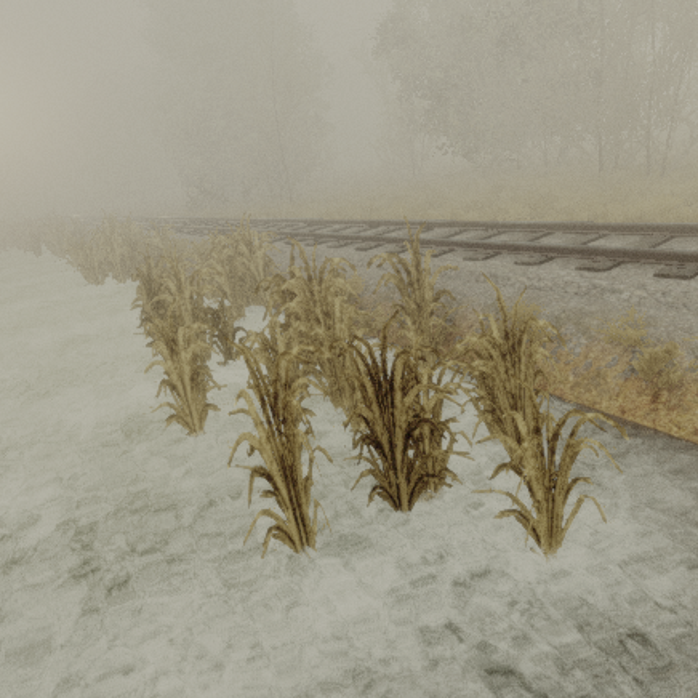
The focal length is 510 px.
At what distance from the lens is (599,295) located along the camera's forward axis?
655 centimetres

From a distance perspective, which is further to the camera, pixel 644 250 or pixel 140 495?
pixel 644 250

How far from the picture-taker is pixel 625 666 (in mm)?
3081

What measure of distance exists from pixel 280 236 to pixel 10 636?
1156cm

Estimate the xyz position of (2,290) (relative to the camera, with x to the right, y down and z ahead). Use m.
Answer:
(-13.65, -2.34, 19.39)

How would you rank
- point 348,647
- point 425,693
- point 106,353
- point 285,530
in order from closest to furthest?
1. point 425,693
2. point 348,647
3. point 285,530
4. point 106,353

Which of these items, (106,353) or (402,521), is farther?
(106,353)

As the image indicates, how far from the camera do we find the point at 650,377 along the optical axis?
201 inches

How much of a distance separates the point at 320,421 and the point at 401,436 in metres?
2.35

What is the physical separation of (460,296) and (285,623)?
506 cm

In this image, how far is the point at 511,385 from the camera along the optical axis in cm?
432

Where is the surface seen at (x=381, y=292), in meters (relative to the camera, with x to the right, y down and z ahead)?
(0.53, -0.98, 8.56)

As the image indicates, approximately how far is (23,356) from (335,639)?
1003cm

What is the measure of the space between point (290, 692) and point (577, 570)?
207 centimetres

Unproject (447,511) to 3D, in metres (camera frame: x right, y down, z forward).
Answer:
(0.82, 1.35, 4.45)

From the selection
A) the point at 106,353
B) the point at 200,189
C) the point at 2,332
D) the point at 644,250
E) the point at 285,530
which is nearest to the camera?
the point at 285,530

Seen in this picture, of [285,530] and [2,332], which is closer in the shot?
[285,530]

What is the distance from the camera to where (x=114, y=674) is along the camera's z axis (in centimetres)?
347

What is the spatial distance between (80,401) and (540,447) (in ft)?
23.4

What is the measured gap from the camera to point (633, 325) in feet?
18.5

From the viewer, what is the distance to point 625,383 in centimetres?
525

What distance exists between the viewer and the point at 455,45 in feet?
80.3

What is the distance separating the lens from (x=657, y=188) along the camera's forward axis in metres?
14.3
